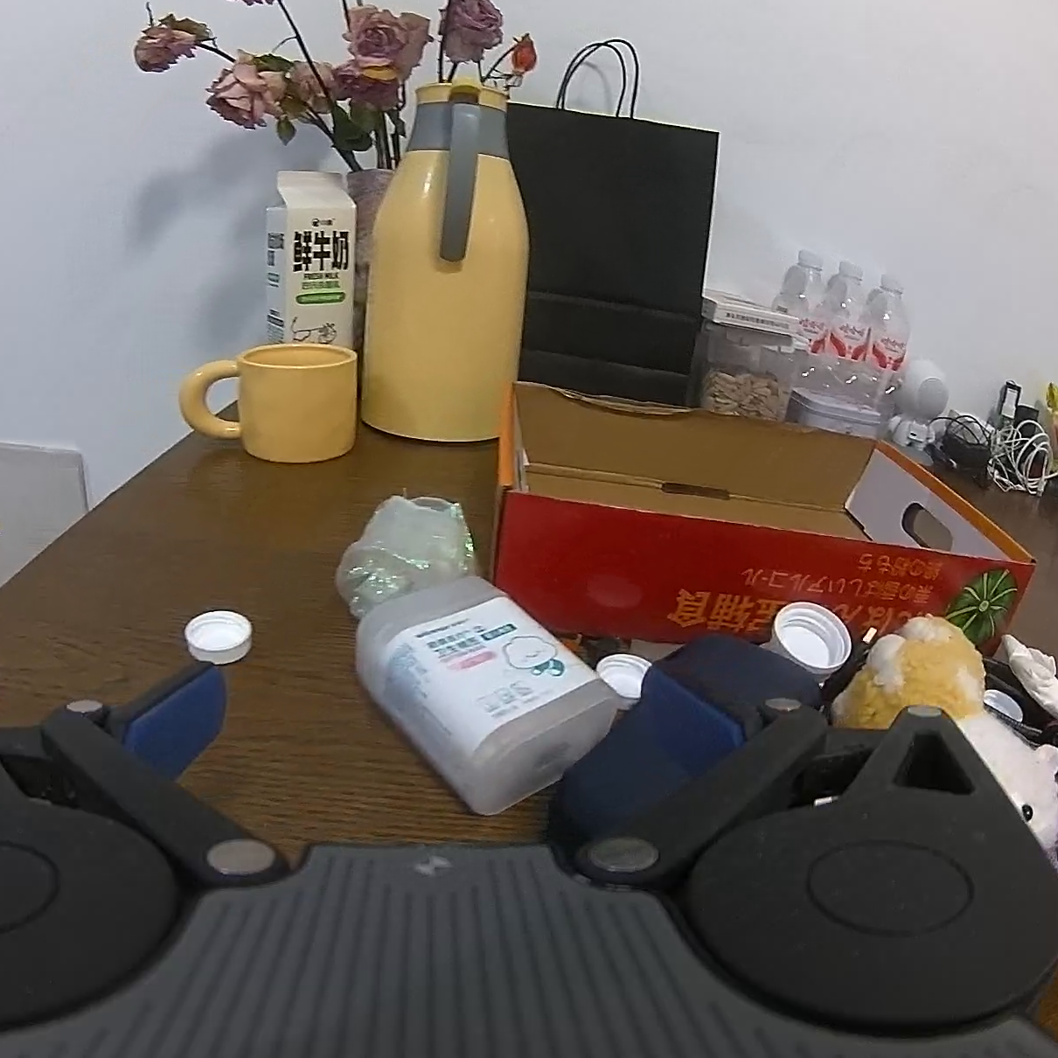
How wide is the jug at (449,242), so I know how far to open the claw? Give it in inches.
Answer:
Roughly 5.2 inches
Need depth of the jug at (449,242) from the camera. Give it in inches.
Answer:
Roughly 18.8 inches
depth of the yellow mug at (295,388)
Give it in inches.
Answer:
Roughly 18.7 inches
